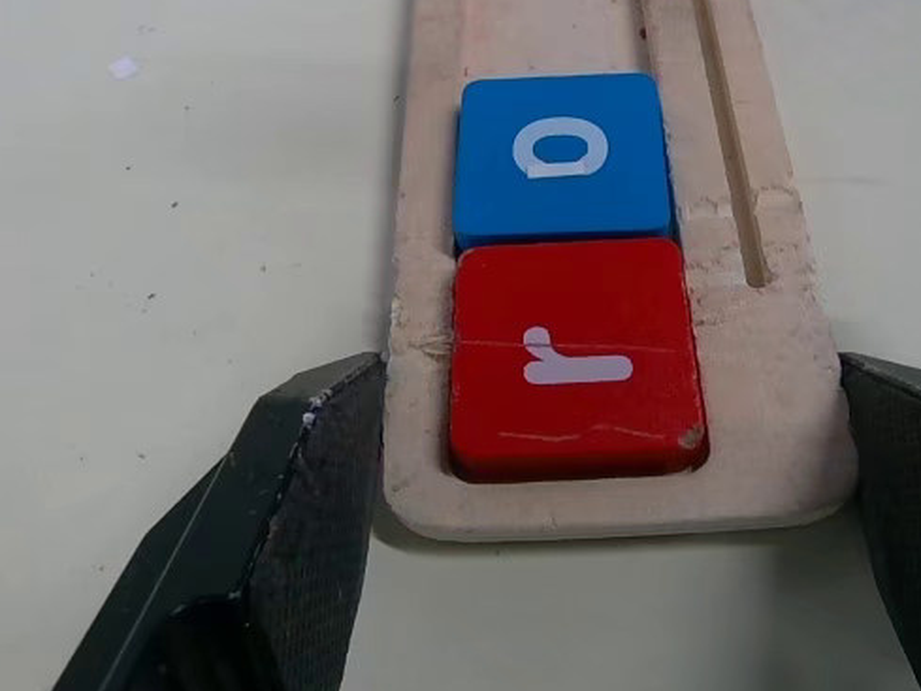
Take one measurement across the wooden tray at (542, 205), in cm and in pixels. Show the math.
Real span ≈ 6.0 cm
Edges: (398, 205), (799, 205)
Apparent span = 799 - 398 = 401 px
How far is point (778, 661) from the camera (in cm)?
8.6
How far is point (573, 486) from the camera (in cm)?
9.0
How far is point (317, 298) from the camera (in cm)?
11.3
